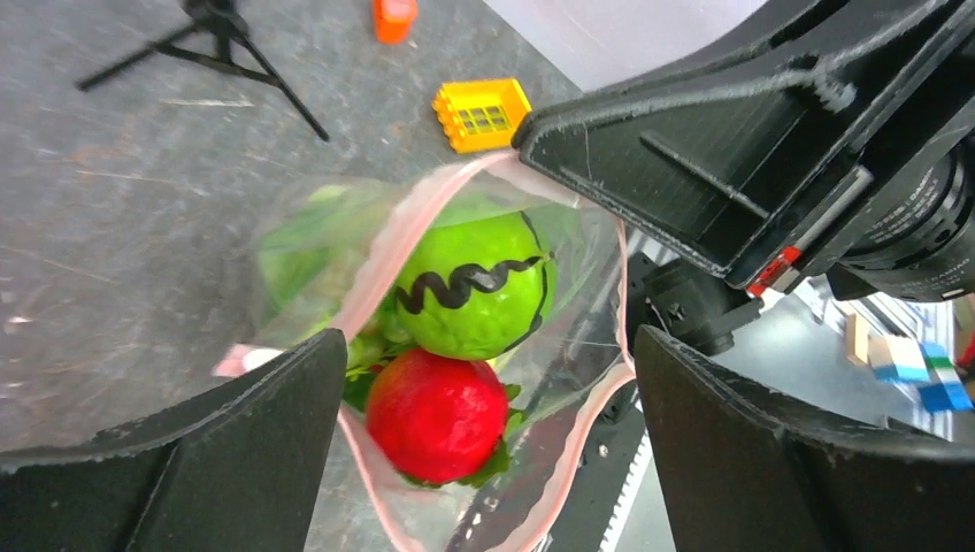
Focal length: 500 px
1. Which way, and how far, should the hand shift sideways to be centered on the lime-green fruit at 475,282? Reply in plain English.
The side-to-side move that centers the gripper on the lime-green fruit at 475,282 is 6 mm left.
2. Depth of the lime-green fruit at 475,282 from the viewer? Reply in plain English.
The lime-green fruit at 475,282 has a depth from the camera of 207 mm.
